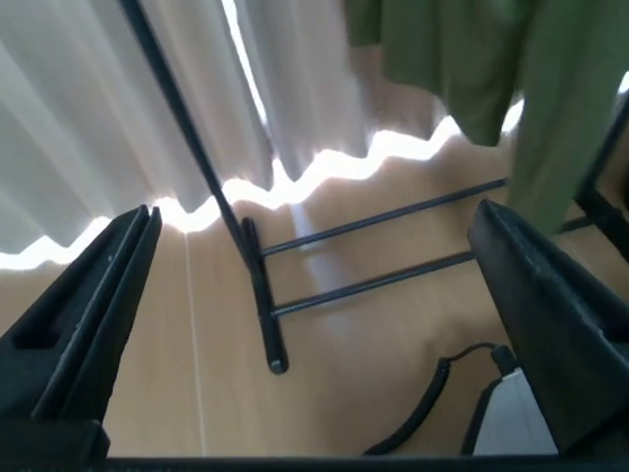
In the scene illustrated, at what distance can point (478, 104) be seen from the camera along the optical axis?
0.690 m

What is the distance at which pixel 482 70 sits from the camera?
2.082ft

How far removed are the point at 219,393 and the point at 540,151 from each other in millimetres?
694

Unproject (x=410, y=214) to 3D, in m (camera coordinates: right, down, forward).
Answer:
(0.218, -0.050, 0.985)

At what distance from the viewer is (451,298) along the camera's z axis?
0.867 metres

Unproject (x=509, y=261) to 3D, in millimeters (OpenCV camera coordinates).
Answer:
(70, 9, 159)

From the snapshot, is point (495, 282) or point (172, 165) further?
point (172, 165)

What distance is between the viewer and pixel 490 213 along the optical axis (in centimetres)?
17.5

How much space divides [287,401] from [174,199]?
1.806 ft

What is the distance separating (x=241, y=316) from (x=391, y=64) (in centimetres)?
57.5

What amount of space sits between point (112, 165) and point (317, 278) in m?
0.521

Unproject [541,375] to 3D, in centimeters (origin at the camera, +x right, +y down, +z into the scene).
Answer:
(7.2, 4.5, 13.9)

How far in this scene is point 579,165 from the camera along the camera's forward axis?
606 millimetres

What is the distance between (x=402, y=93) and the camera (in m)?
0.969

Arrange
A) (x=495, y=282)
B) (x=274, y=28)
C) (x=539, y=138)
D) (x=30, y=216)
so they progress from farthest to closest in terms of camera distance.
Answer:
(x=30, y=216) > (x=274, y=28) > (x=539, y=138) > (x=495, y=282)

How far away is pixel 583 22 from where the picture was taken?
0.501 metres

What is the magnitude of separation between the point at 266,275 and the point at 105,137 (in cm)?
45.2

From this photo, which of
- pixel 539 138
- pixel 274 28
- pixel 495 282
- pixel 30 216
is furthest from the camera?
pixel 30 216

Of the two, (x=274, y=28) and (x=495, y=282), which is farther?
(x=274, y=28)

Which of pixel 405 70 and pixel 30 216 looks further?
pixel 30 216

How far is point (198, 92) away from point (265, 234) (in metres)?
0.353

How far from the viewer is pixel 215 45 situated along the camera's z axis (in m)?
0.777

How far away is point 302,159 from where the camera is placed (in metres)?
1.027
